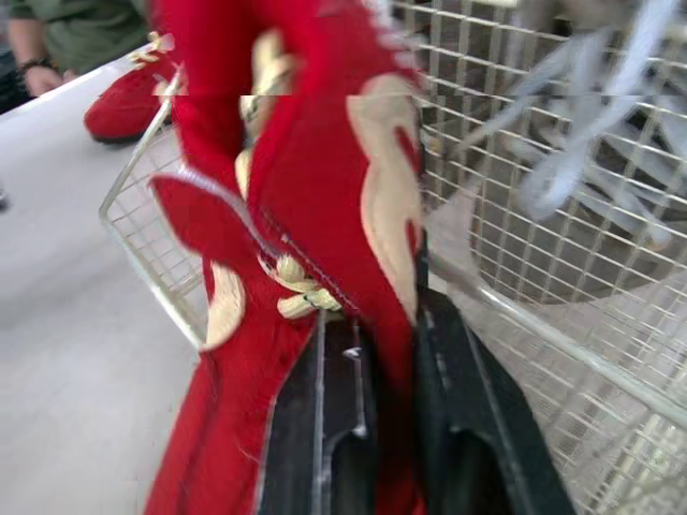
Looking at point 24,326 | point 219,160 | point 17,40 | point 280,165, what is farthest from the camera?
point 17,40

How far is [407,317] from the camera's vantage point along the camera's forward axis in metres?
0.068

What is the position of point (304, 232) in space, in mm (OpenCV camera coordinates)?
(-6, -4, 68)

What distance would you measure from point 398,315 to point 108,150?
1.534ft

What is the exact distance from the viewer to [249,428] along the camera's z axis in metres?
0.096

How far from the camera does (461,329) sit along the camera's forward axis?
0.220 ft

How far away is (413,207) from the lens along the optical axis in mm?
74

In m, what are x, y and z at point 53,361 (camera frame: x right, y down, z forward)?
(-0.195, 0.069, 0.283)

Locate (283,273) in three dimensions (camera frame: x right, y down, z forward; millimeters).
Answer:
(-11, 3, 82)

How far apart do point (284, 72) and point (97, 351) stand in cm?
27.6

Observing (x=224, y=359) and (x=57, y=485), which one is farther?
(x=57, y=485)

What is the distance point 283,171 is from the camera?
2.51 inches

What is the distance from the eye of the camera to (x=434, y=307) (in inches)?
2.77

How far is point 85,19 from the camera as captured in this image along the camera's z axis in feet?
2.683

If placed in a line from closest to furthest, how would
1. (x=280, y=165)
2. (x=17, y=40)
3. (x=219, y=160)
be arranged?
(x=280, y=165) → (x=219, y=160) → (x=17, y=40)

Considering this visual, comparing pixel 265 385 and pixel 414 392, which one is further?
pixel 265 385

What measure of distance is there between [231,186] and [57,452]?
0.247 meters

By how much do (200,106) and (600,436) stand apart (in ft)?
0.772

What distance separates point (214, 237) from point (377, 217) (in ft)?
0.162

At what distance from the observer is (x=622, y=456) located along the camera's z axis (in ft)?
0.669

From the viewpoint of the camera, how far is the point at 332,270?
0.070 meters

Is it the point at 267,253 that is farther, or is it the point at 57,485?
the point at 57,485

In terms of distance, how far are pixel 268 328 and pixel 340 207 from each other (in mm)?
50
